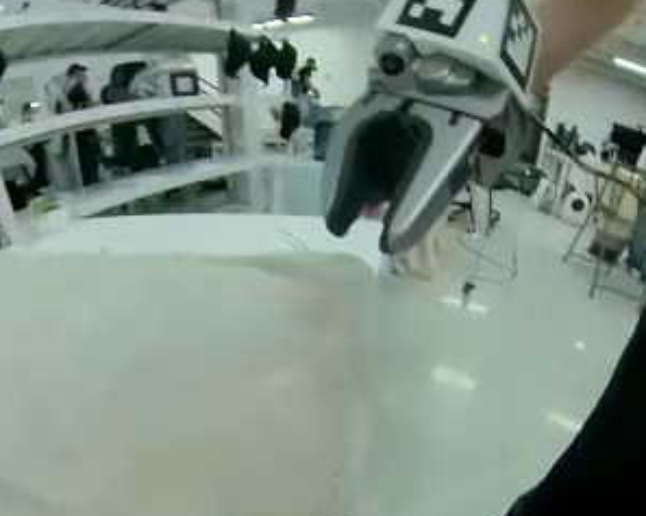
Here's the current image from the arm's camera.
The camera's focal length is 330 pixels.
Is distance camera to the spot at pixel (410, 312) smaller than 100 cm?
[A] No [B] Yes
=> A
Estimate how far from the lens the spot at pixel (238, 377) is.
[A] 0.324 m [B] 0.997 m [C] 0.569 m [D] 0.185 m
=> D
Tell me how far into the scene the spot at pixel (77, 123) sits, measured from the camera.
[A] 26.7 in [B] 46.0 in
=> B
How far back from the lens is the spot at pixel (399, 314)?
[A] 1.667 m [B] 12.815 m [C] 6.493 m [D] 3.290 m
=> A
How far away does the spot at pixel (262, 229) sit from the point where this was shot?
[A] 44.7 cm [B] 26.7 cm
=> A
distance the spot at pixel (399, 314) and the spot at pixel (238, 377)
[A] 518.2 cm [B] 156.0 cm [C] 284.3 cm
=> B
